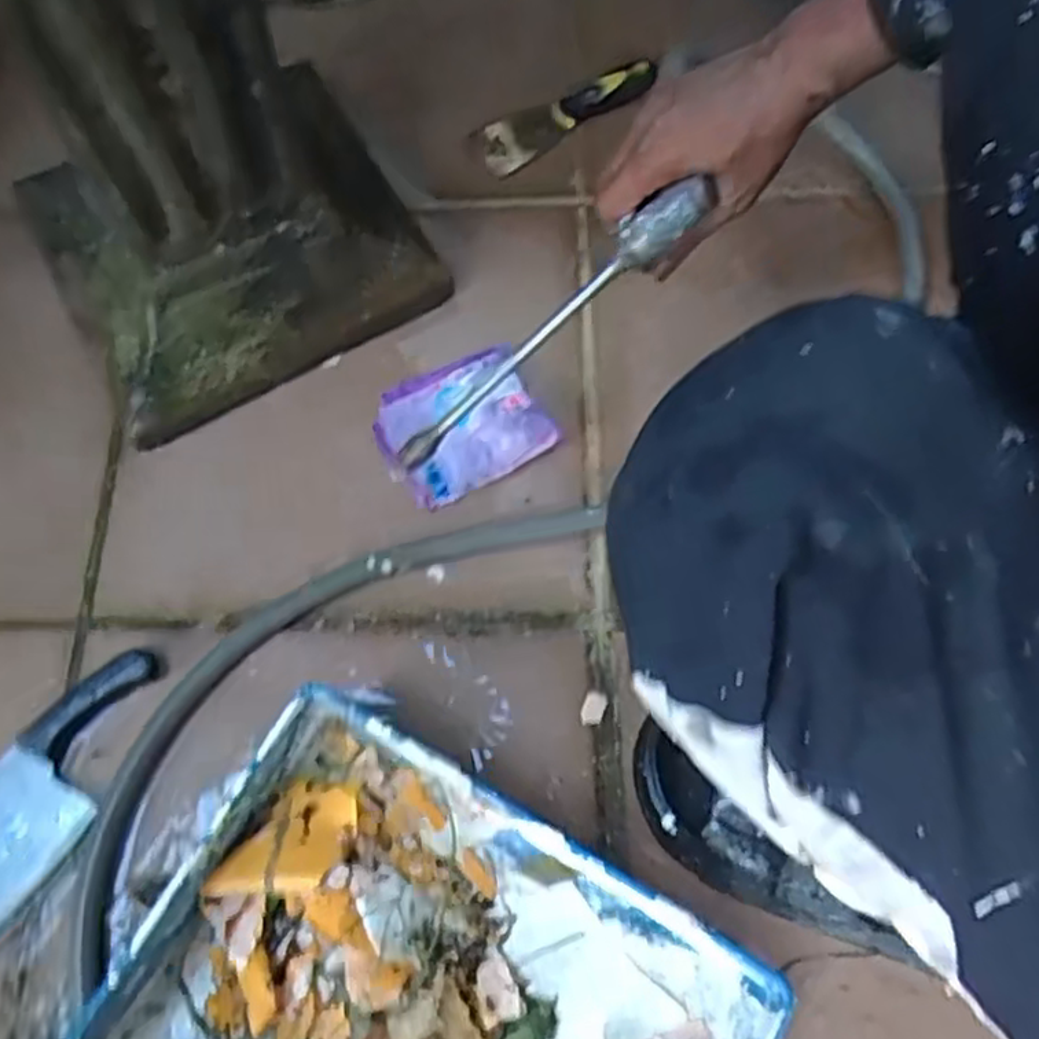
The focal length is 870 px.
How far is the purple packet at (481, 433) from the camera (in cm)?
72.5
